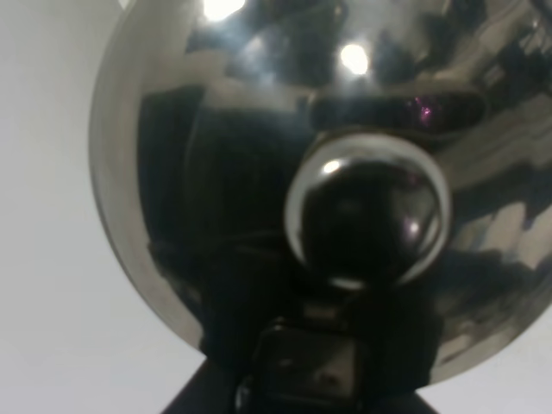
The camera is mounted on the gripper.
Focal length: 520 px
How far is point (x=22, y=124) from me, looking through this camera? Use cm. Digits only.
36.6
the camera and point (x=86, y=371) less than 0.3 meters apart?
no
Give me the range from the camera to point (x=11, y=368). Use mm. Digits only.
385
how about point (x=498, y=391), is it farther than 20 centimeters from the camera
yes
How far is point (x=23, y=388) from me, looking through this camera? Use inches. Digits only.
15.3
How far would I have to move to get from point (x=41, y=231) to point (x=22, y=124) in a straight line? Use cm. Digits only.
7.6
